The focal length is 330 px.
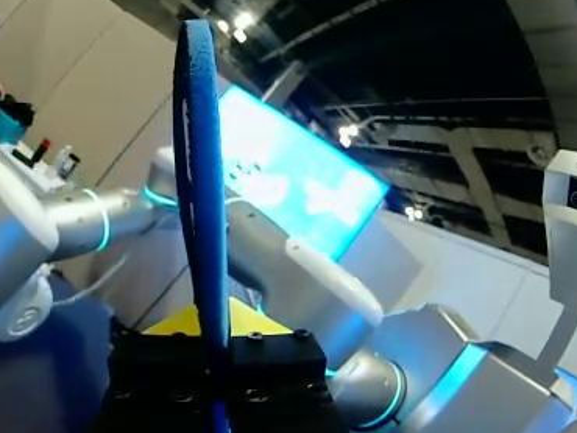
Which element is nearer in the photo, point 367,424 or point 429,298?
point 367,424

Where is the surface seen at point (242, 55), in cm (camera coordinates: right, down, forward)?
(-89.0, -342.4, 638.4)

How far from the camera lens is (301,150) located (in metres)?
1.640

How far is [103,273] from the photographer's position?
6.280ft

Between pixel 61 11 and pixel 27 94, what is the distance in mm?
694

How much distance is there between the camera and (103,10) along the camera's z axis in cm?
177.6

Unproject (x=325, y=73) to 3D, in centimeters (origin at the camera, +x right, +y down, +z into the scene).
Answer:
(79.1, -270.5, 594.5)

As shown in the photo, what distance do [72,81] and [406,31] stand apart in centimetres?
418.7

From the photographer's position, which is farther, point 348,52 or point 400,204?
point 400,204

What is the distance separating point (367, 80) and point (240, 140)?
179.55 inches

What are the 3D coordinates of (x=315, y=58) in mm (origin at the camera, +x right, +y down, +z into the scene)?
(606, -2910, 5668)

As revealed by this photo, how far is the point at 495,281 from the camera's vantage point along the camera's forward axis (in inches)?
75.79

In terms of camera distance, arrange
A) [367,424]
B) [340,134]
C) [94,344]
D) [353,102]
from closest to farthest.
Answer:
[367,424]
[94,344]
[353,102]
[340,134]

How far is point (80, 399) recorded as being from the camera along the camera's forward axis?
524mm

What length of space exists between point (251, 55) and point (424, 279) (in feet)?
19.248

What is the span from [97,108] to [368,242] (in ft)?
7.484

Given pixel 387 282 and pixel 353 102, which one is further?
pixel 353 102

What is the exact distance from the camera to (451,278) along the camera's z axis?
7.327 feet

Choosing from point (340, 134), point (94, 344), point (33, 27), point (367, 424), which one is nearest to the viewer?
point (367, 424)

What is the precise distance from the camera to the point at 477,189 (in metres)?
5.983

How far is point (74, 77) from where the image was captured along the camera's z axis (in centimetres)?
177.2

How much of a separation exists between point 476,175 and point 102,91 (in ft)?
20.631

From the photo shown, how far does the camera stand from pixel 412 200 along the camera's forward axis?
23.384ft
